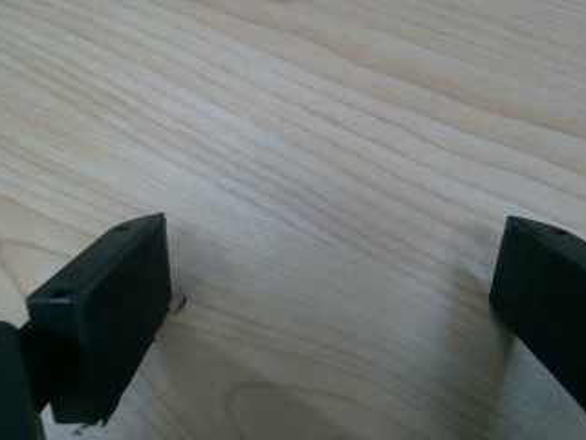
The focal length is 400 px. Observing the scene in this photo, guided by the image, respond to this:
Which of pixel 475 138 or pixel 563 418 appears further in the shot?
pixel 475 138

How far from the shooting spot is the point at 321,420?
3.57 inches

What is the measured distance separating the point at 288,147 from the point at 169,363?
70 millimetres

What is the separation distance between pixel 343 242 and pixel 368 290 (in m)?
0.01

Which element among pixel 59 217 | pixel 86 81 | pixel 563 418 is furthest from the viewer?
pixel 86 81

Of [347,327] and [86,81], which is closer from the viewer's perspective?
[347,327]

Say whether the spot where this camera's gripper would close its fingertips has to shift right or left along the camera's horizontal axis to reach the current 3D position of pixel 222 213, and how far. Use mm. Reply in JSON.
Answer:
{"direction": "left", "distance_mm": 28}

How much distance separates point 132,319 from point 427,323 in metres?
0.07

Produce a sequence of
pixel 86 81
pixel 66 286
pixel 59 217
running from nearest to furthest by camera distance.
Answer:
pixel 66 286
pixel 59 217
pixel 86 81

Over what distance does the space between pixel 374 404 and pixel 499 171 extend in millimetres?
77

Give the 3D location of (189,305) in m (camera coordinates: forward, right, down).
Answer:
(0.102, -0.027, 0.022)

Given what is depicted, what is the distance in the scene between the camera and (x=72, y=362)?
60 millimetres

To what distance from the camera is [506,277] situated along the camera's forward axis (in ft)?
0.28

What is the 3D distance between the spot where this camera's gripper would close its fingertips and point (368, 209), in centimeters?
1.7

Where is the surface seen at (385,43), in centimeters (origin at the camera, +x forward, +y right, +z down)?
(14.5, 3.4, -6.4)

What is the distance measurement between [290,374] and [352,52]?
0.362 feet

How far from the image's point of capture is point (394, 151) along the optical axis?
124mm

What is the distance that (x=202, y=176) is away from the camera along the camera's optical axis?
120mm

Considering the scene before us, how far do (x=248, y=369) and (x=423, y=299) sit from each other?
0.05 meters

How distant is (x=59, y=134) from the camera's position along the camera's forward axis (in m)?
0.13

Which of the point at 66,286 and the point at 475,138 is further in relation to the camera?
the point at 475,138

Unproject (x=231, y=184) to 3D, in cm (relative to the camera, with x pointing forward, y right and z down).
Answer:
(11.9, -1.8, -1.1)

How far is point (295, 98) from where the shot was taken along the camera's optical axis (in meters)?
0.13

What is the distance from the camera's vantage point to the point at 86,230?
0.11 meters

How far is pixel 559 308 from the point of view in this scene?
71 millimetres

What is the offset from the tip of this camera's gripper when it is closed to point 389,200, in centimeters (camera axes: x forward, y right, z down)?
(0.4, 2.0, -1.2)

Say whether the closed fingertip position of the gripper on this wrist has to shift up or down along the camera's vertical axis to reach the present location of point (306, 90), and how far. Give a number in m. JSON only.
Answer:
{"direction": "up", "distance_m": 0.050}
